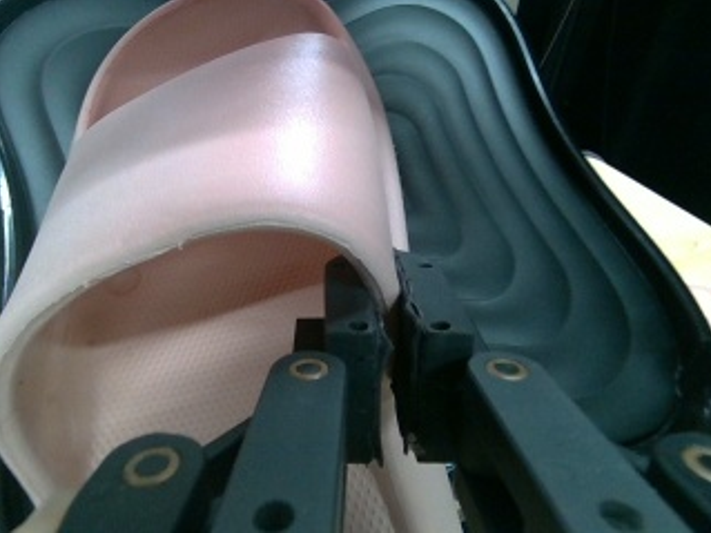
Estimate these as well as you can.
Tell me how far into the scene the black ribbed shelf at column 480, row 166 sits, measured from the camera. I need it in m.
That's 0.254 meters.
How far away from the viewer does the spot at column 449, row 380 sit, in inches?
Its depth is about 3.1 inches.
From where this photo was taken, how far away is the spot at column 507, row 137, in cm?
The spot at column 507, row 137 sits about 26.1 centimeters away.
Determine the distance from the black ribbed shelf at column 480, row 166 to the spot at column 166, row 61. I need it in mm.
Straight line: 159 millimeters.
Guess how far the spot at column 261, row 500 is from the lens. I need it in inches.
It's about 1.9 inches away.
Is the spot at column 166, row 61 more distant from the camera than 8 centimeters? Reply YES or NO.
YES
